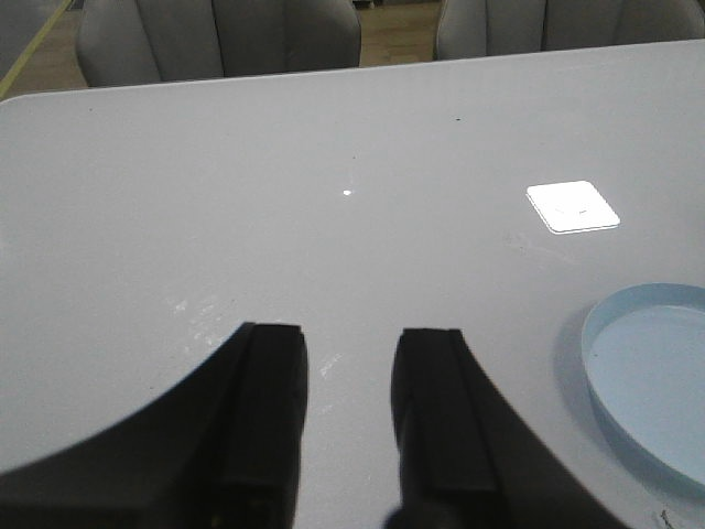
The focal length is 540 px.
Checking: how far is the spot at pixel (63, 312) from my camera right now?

about 47.5 centimeters

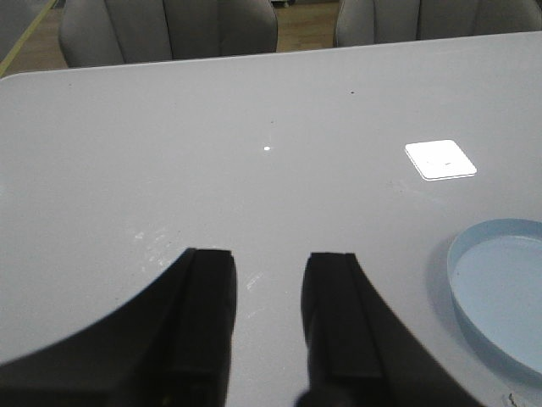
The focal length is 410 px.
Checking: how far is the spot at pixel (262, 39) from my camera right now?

about 98.9 centimeters

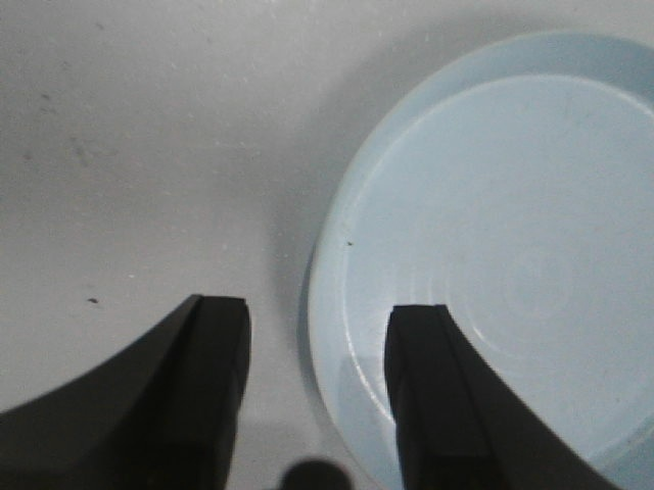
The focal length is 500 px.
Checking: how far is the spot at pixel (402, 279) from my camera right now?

about 19.1 centimeters

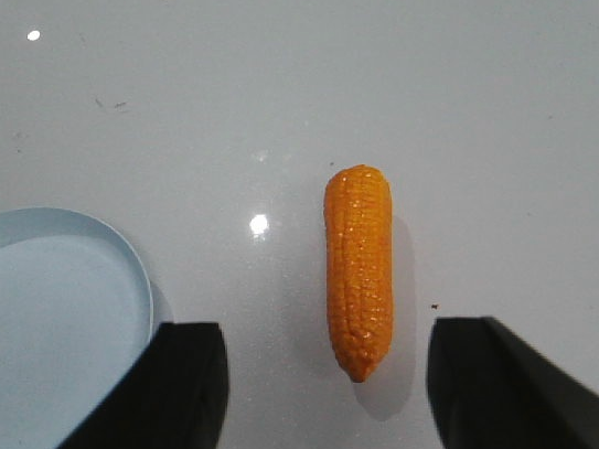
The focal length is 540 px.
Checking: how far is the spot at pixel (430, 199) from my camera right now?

about 38.0 centimeters

